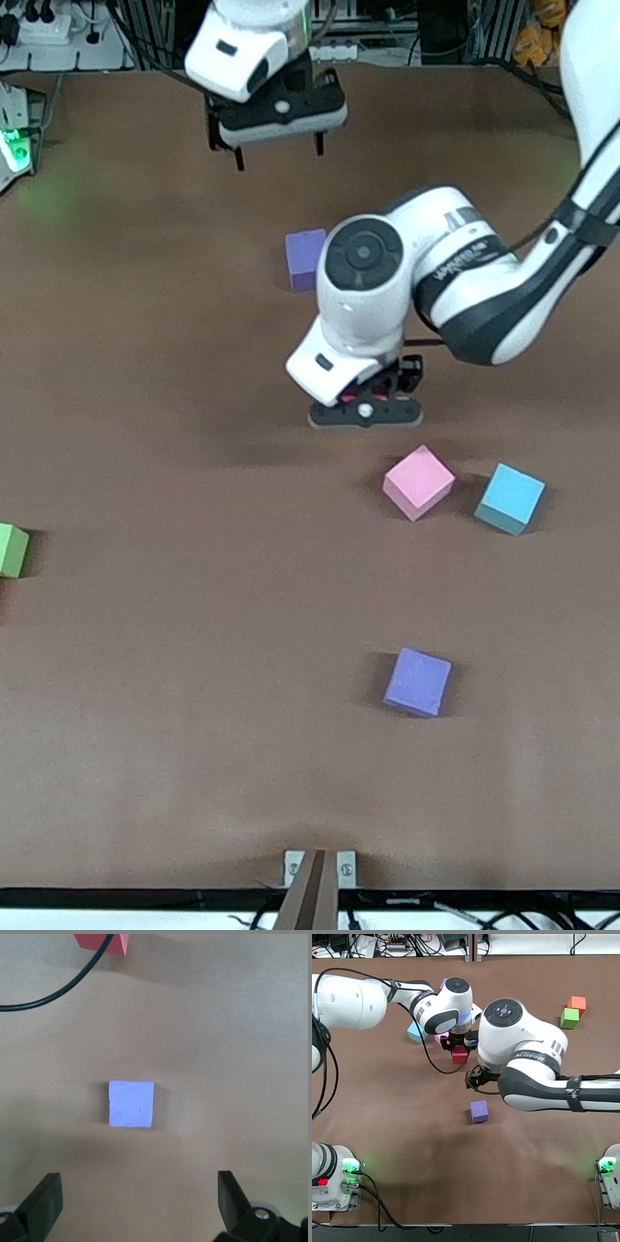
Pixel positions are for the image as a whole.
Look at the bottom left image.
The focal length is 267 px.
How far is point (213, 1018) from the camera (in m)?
0.40
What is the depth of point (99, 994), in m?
0.39
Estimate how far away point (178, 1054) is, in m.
0.41
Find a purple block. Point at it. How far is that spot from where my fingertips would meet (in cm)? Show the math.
Where the fingertips would meet: pixel (141, 1175), depth ≈ 16.4 cm
Purple block: pixel (130, 1104), depth ≈ 36.1 cm
Ahead = object depth - fingertip depth = 36.1 - 16.4 = 19.7 cm
Right of the fingertips ≈ -2.7 cm
Down from the fingertips ≈ -2.4 cm
Distance = sqrt(ahead^2 + right^2 + down^2) = sqrt(19.7^2 + (-2.7)^2 + (-2.4)^2) = 20.0 cm
